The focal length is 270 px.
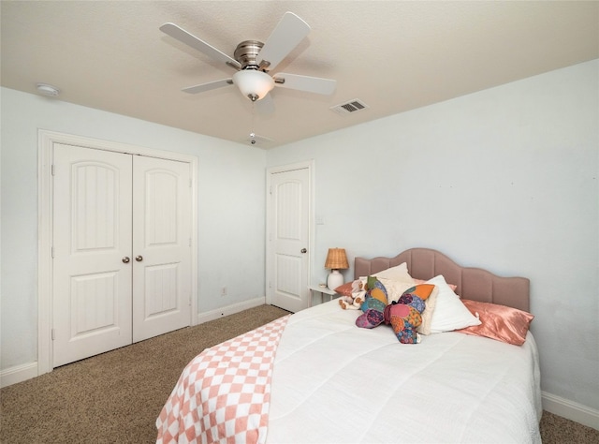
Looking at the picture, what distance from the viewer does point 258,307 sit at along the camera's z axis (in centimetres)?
403

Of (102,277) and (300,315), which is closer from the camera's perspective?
(300,315)

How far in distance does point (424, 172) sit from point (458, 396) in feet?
6.36

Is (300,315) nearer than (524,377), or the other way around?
(524,377)

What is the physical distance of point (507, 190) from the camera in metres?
2.11

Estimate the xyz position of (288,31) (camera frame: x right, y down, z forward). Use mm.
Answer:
(-47, -838, 1186)

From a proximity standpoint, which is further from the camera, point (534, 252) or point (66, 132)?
point (66, 132)

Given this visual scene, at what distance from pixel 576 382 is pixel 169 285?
3.72m

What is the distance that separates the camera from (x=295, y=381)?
124 centimetres

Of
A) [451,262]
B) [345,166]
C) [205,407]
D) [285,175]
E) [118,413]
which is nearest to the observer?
[205,407]

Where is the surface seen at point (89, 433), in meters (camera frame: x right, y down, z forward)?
(-1.34, 1.35, 1.72)

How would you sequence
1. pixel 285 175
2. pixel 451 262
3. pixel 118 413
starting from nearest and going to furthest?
pixel 118 413 → pixel 451 262 → pixel 285 175

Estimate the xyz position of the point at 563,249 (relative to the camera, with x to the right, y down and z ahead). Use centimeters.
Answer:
(186, 19, 189)

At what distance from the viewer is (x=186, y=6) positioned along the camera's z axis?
52.9 inches

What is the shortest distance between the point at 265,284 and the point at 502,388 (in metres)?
3.35

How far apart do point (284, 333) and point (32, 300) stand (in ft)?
7.54

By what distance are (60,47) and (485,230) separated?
3.26 metres

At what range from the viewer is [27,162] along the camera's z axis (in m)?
2.29

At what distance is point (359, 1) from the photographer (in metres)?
1.31

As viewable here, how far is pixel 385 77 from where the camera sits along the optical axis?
2014mm

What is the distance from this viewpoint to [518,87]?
6.74 ft

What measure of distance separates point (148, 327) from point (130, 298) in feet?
1.32

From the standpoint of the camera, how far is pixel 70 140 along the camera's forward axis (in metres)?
2.49
